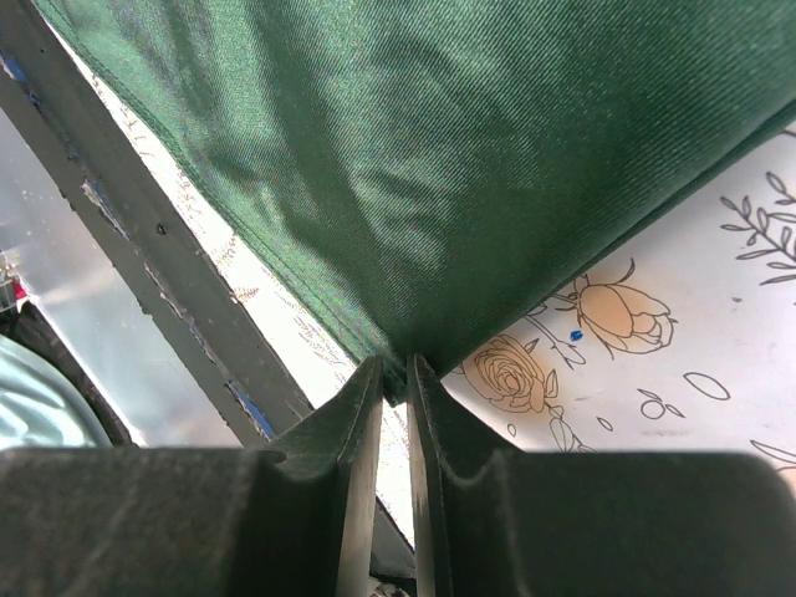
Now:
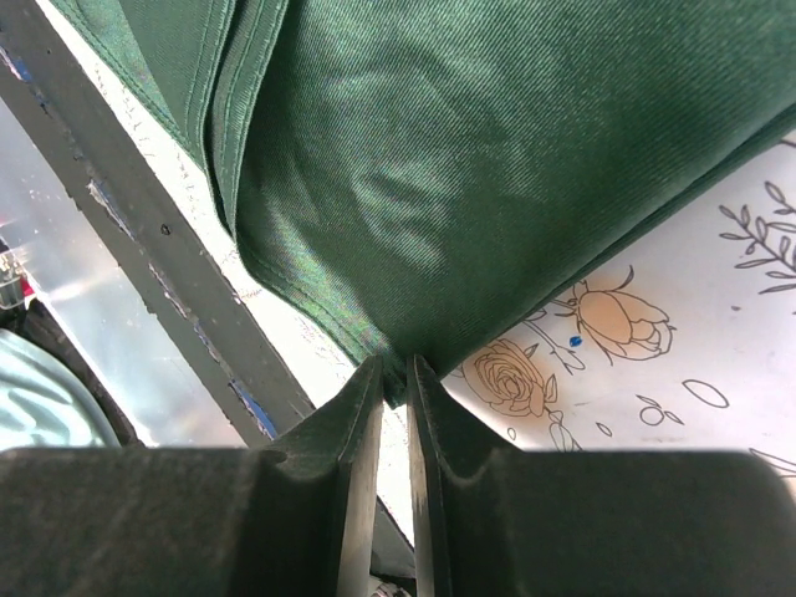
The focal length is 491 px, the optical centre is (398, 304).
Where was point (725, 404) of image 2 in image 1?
[726, 397]
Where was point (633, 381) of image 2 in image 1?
[634, 374]
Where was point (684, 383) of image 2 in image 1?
[685, 376]
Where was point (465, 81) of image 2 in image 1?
[469, 75]
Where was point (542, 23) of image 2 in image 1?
[548, 15]
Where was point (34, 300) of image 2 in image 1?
[26, 303]
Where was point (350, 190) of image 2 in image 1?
[349, 188]
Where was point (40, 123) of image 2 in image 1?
[33, 123]
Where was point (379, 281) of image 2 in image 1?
[379, 278]
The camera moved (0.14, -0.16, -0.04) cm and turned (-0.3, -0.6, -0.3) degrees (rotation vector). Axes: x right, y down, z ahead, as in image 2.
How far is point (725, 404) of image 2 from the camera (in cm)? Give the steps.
Match in image 1: (726, 397)
Lens distortion: small
With the camera's turn undone = (726, 397) rotated by (0.3, 0.6, 0.3) degrees = (733, 397)
Shift in x = 733 - 725 = 8 px, too small to triangulate
Estimated depth ~ 9.4 cm
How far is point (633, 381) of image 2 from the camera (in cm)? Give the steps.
Match in image 1: (634, 374)
Lens distortion: small
With the camera's turn undone = (634, 374) rotated by (0.3, 0.6, 0.3) degrees = (640, 373)
Shift in y = 373 - 381 = -8 px, too small to triangulate
Estimated depth ~ 10.5 cm
